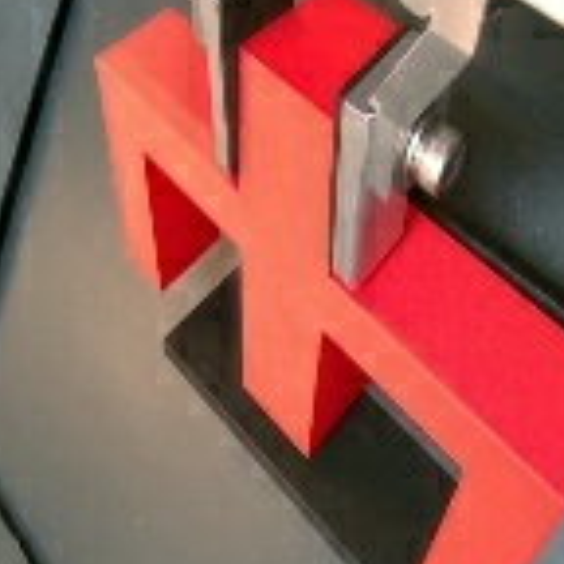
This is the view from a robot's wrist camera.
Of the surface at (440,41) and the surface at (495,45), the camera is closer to the surface at (440,41).
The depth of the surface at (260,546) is 251 millimeters.
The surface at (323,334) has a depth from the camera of 159 millimeters.
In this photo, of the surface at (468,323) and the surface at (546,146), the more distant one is the surface at (546,146).
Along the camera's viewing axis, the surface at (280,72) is 129 millimeters out.
